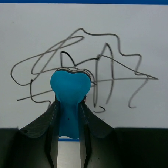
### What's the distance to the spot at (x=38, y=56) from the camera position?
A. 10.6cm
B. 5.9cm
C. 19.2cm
C

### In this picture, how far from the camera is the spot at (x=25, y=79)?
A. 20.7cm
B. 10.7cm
A

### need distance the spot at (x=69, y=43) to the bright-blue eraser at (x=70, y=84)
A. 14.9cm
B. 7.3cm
B

